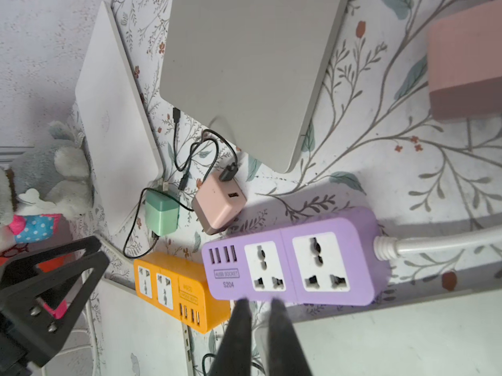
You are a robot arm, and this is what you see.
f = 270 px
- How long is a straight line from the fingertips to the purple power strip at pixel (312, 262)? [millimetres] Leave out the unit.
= 89
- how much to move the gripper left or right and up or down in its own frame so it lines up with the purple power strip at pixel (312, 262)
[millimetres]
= right 34 and down 45
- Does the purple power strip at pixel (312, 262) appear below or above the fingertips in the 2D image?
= above
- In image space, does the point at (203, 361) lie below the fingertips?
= yes
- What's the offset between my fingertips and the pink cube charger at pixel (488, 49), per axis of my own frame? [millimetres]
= right 99, up 77 and forward 64
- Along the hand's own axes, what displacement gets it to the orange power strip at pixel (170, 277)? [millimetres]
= left 101, down 153 and forward 153
